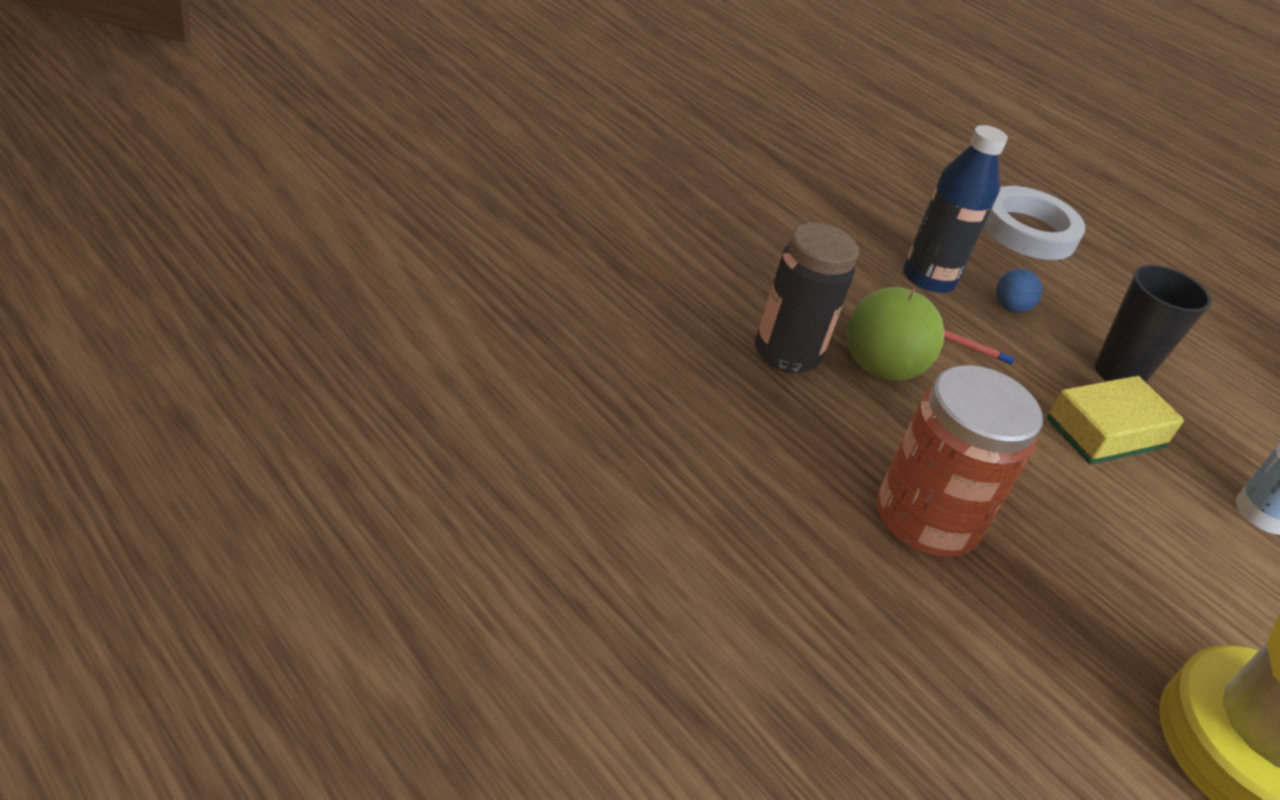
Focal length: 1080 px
[request] Less than 60 centimetres between the lens and the bottle at pixel (956,214)? Reply YES or NO.
[reply] NO
[request] Depth of the cup at pixel (1150,322) from the viewer (cm)? Write numbers in words.
[reply] Ninety-five centimetres
[request] Let me know the depth of the jar at pixel (959,460). In cm, please. Write numbers in words.
[reply] Seventy-four centimetres
[request] In this image, is the ball at pixel (1019,290) over 60 centimetres away from the camera? Reply YES or NO.
[reply] YES
[request] What's the distance from my viewpoint to pixel (1156,383) (cm)? Write numbers in words.
[reply] One hundred two centimetres
[request] Distance between the ball at pixel (1019,290) and the cup at pixel (1150,322) please
In cm, please. Write numbers in words.
[reply] Thirteen centimetres
